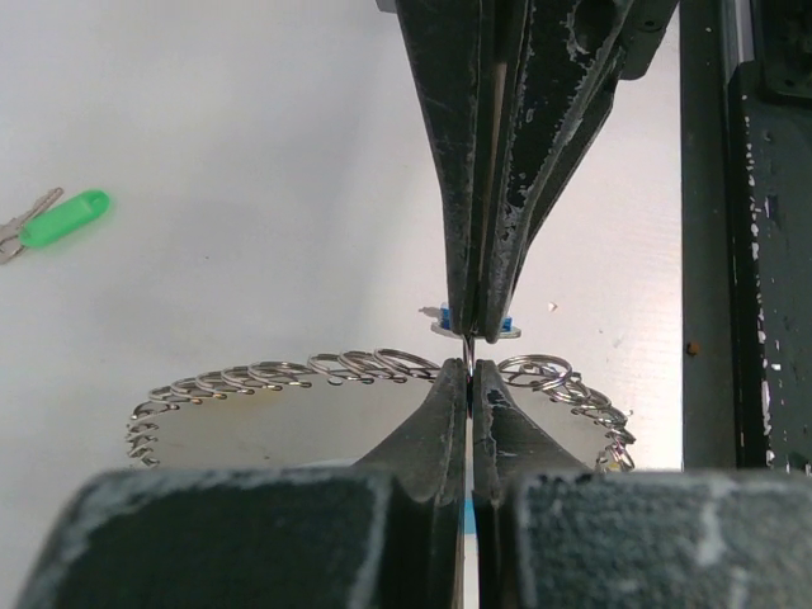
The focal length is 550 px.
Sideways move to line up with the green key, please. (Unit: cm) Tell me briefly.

My estimate is 22.1 cm to the left.

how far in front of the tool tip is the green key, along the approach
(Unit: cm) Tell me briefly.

Around 15.5 cm forward.

